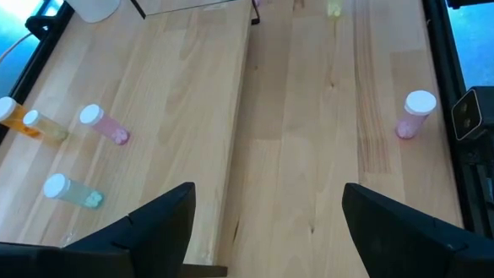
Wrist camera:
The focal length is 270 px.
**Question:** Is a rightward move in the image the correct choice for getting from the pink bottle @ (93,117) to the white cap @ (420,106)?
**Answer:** Yes.

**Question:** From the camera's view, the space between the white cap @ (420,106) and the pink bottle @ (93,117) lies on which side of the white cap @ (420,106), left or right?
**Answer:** Left.

